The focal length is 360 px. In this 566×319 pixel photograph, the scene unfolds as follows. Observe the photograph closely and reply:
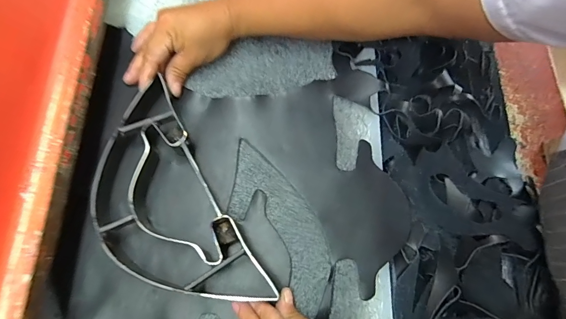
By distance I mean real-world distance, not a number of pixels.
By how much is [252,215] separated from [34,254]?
0.19m

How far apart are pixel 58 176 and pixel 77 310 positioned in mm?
134

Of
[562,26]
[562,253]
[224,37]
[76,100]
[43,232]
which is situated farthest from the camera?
[224,37]

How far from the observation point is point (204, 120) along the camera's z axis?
0.41m

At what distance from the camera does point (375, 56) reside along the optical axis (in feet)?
1.38

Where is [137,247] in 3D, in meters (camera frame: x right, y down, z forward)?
(-0.148, 0.088, 0.371)

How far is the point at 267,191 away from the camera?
15.18 inches

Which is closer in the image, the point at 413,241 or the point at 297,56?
the point at 413,241

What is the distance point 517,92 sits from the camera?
16.59 inches

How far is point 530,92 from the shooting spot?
0.42m

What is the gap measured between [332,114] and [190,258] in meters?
0.21

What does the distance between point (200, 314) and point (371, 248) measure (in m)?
0.18

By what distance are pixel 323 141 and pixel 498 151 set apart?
192mm

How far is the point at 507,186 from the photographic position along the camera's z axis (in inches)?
14.72

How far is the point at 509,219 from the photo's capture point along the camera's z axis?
0.34 meters

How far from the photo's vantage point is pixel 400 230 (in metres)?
0.36

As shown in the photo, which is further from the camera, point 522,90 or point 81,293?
point 522,90

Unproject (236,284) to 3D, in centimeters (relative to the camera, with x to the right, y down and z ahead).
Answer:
(-4.6, 12.3, 36.5)

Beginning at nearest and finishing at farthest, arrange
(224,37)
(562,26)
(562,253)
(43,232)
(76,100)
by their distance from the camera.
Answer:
1. (562,26)
2. (562,253)
3. (43,232)
4. (76,100)
5. (224,37)

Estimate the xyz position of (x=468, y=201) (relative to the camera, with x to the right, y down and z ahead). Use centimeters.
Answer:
(19.5, 4.4, 37.7)

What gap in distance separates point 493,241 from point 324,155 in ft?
0.60

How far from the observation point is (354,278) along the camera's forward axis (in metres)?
0.35

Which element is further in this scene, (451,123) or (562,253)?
(451,123)
